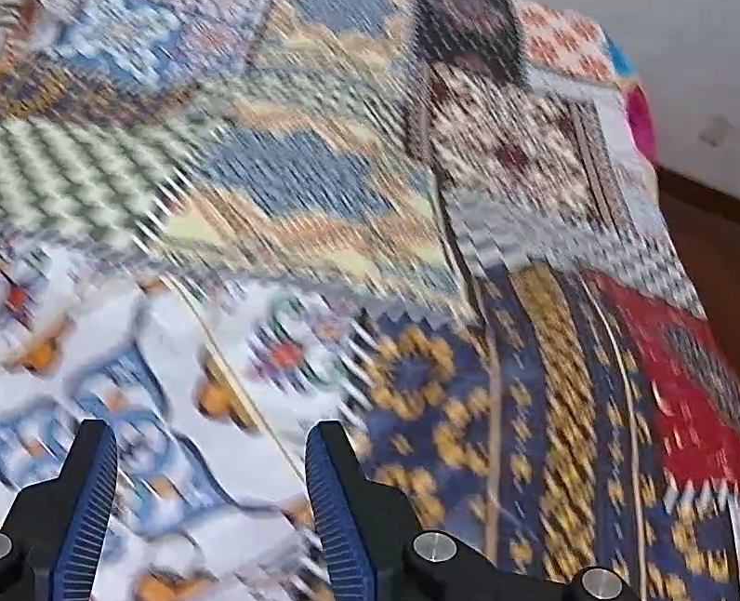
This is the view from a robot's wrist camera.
From the camera, how far is the spot at pixel x=446, y=566? Use metres.
0.077 m
From the camera, how far is the spot at pixel x=465, y=81? Use metres.
0.607 m
From the camera, how far is the spot at pixel x=336, y=551? Use metres.
0.093 m
From the camera, how far is the spot at pixel x=195, y=290? Use metres.
0.256 m
